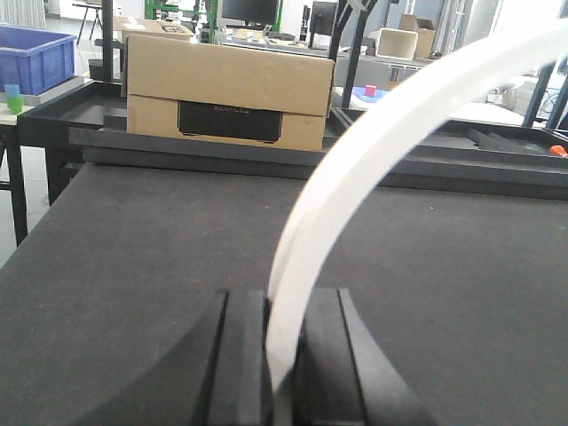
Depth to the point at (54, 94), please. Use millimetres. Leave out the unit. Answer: 1591
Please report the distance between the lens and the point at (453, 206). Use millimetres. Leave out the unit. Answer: 1045
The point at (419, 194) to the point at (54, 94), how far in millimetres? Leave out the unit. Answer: 1305
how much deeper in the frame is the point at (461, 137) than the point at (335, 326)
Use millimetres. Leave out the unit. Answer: 1961
